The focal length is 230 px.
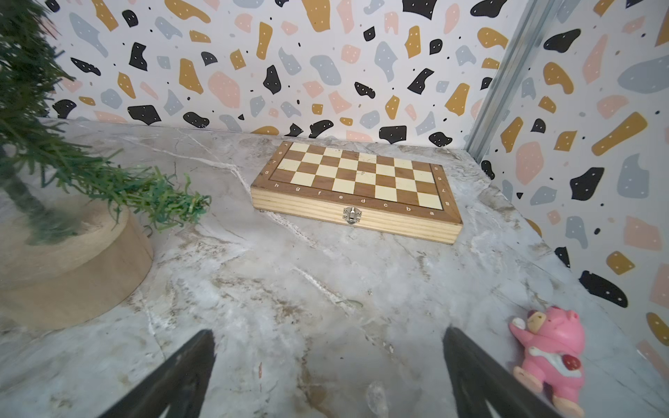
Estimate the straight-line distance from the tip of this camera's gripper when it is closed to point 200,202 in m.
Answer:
0.104

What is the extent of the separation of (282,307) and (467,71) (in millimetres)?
456

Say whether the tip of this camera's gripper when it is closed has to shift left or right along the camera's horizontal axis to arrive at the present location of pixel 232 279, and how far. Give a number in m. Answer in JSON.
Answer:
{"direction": "left", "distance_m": 0.090}

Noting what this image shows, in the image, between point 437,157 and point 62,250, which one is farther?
point 437,157

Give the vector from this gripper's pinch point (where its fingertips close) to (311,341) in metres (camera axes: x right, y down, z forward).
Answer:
(-0.015, 0.046, 0.086)

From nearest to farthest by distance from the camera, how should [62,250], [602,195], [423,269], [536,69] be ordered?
[62,250] < [423,269] < [602,195] < [536,69]

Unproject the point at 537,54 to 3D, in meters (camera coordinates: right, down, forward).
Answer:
(0.322, -0.221, 0.362)

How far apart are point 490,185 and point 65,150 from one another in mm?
471

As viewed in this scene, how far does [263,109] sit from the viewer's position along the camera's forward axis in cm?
45.5

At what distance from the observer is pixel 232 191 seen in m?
0.310

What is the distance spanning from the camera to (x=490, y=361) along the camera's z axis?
0.242 ft

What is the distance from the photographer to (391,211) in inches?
10.12

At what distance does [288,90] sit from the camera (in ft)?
1.420

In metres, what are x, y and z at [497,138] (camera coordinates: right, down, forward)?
(0.311, -0.119, 0.435)

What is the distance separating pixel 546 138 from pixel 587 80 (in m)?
0.075

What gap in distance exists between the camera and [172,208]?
0.456 feet

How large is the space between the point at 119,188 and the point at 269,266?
0.423 feet

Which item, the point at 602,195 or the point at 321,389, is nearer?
the point at 321,389

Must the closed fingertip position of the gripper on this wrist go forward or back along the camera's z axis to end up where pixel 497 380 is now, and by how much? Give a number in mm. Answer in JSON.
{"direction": "back", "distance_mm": 28}

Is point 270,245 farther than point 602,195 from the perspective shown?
No

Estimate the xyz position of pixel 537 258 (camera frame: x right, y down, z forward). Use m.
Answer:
(0.232, 0.053, 0.262)

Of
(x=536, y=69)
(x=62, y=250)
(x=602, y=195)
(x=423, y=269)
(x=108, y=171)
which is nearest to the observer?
(x=108, y=171)

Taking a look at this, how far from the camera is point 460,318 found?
20.4 centimetres

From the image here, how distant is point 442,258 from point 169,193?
0.827 feet

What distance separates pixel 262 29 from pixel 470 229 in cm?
41.9

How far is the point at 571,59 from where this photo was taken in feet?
1.040

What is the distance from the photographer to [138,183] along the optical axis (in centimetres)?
14.3
